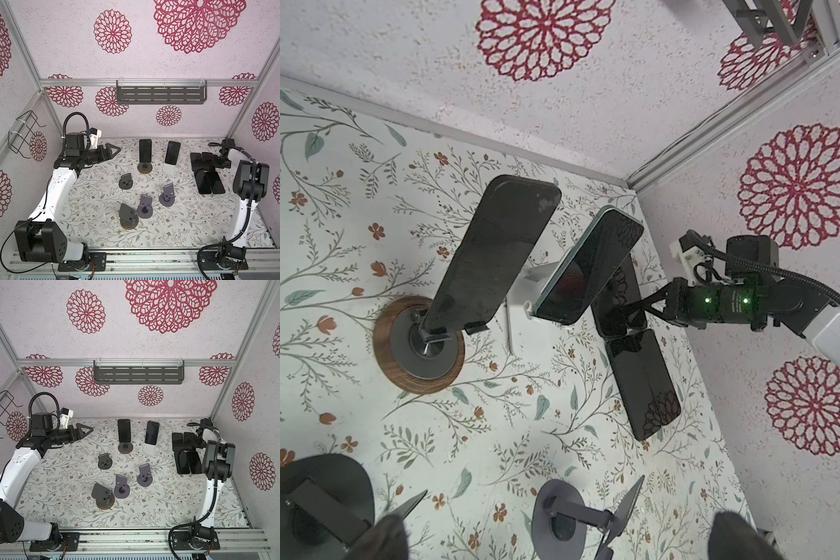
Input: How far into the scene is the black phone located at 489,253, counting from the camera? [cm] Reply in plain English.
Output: The estimated depth of the black phone located at 489,253 from the camera is 31.4cm.
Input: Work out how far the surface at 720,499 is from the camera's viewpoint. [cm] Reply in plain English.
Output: From the viewpoint of this photo, the surface at 720,499 is 68.8cm away.
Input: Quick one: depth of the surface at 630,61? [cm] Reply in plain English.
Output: The camera is separated from the surface at 630,61 by 60.9cm.
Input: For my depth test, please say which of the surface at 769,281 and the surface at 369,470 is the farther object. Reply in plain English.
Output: Comparing how far the surface at 769,281 and the surface at 369,470 are from the camera, the farther is the surface at 769,281.
